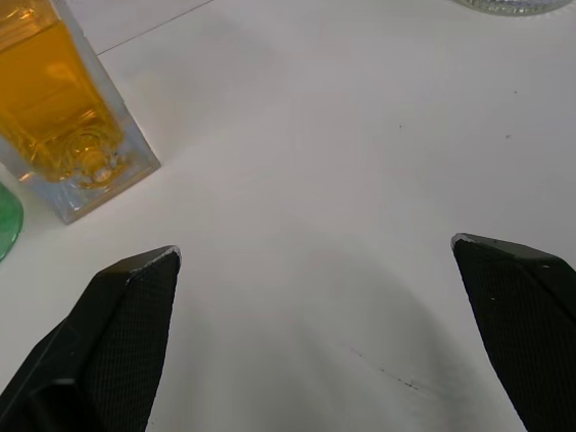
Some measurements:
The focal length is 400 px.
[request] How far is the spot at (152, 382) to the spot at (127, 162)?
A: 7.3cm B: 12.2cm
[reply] B: 12.2cm
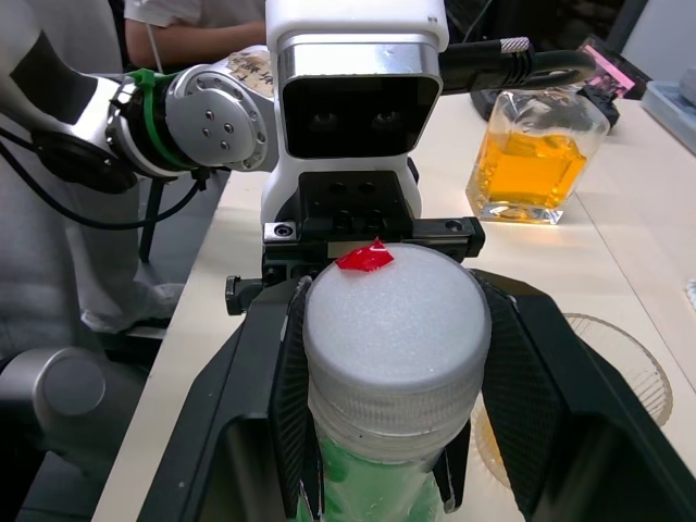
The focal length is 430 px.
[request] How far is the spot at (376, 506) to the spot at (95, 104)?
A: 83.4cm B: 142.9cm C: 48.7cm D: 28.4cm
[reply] D: 28.4cm
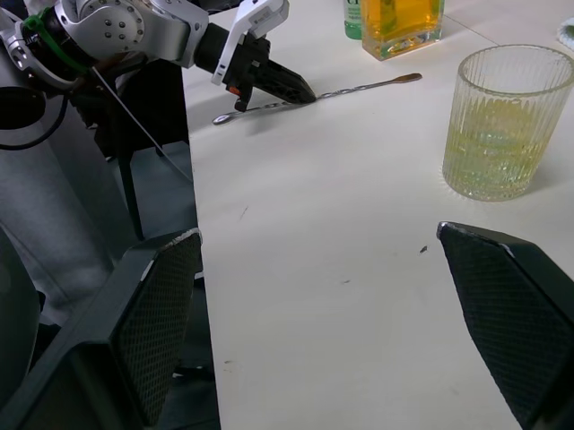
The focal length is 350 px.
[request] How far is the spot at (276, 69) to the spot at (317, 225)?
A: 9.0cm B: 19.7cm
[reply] B: 19.7cm
